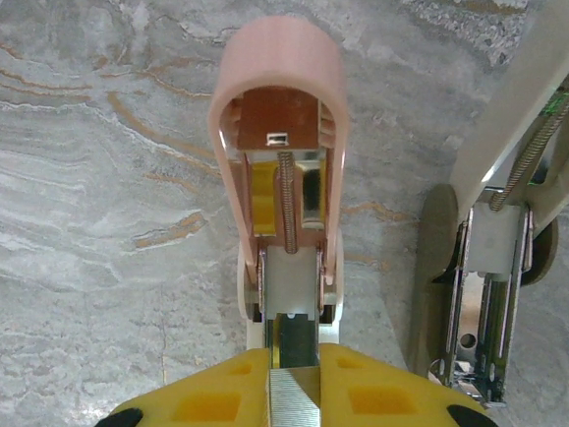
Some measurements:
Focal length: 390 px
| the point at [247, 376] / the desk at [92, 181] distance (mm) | 86 |
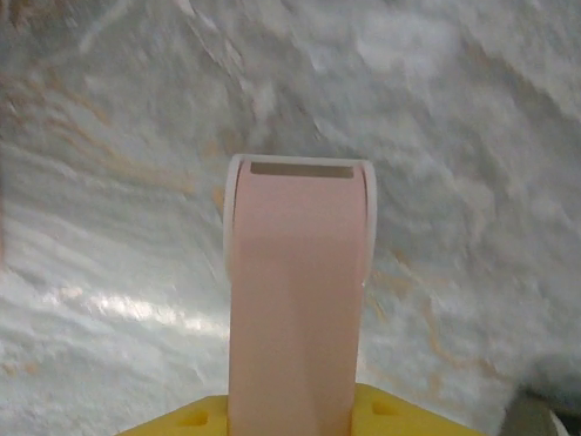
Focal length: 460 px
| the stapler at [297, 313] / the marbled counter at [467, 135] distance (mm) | 72 |
